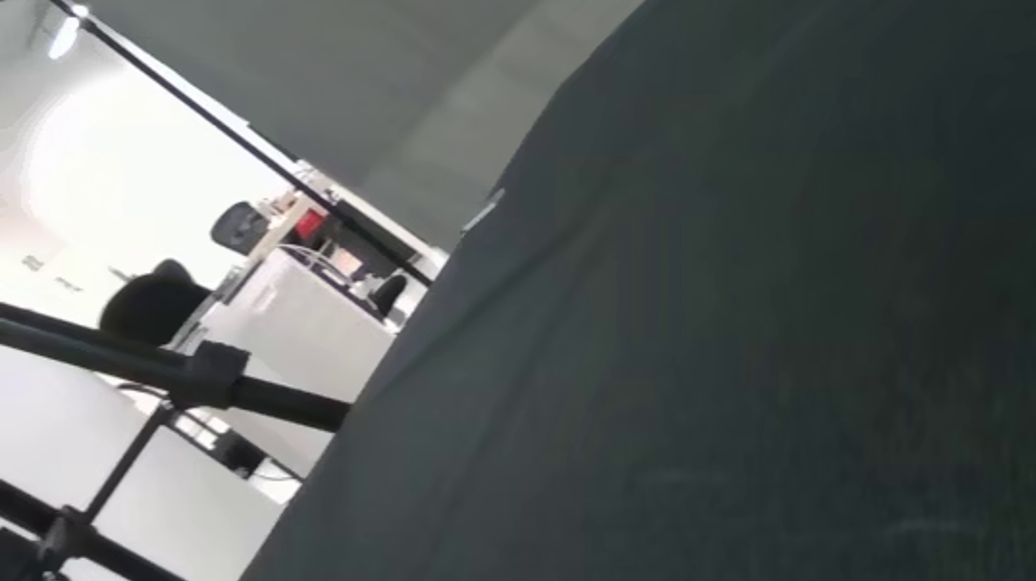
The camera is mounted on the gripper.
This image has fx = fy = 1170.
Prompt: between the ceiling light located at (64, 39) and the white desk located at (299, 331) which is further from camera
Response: It would be the ceiling light.

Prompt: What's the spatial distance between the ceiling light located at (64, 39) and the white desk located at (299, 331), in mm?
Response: My estimate is 4690 mm.

